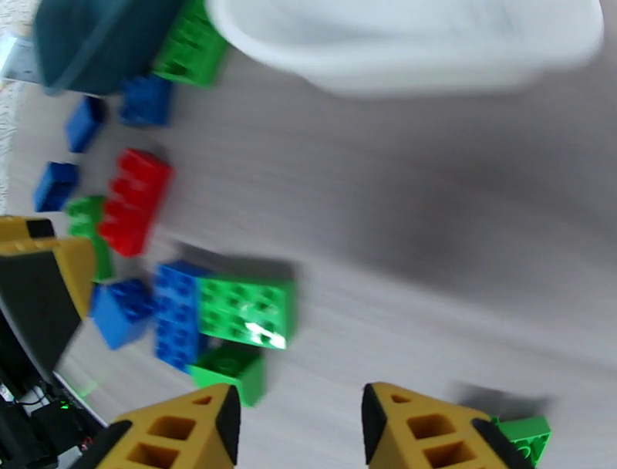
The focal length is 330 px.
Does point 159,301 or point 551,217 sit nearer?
point 551,217

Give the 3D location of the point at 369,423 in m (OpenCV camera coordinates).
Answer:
(0.018, 0.053, 0.079)

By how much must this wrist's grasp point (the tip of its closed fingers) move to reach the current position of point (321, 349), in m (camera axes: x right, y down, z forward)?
(0.005, 0.010, 0.076)

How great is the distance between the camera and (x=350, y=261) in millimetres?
157

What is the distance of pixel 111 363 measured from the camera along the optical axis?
230 millimetres

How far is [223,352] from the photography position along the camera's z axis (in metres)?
0.174

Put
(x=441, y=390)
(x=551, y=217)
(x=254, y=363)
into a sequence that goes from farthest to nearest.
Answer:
(x=254, y=363), (x=441, y=390), (x=551, y=217)

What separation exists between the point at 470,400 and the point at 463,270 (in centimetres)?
7.4

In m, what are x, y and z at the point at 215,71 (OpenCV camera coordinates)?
(-0.053, -0.096, 0.165)

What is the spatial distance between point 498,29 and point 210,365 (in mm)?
236

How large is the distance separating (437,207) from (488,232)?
0.028 meters

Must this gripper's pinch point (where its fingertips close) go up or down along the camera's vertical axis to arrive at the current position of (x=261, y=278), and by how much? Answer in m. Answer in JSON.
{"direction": "up", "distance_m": 0.027}

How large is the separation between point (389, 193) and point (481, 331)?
83mm

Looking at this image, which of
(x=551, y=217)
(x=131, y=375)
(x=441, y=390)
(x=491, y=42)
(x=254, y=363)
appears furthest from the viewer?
(x=131, y=375)

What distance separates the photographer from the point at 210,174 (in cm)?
17.7

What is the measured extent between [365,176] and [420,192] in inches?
1.08

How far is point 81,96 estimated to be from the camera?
220 mm

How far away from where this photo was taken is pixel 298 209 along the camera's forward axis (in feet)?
0.533

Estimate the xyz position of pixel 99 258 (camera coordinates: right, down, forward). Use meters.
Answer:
(-0.150, 0.015, 0.197)

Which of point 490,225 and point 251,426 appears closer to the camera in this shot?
point 490,225

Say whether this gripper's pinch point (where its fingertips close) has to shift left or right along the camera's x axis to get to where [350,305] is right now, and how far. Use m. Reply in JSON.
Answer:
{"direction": "right", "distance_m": 0.019}

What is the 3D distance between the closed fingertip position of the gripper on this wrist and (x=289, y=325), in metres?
0.069

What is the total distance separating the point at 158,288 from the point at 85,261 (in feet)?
0.178

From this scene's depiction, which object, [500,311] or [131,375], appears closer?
[500,311]

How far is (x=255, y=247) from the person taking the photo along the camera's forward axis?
0.564 ft

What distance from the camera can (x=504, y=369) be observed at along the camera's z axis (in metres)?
0.135

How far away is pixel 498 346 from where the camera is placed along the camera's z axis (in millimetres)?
135
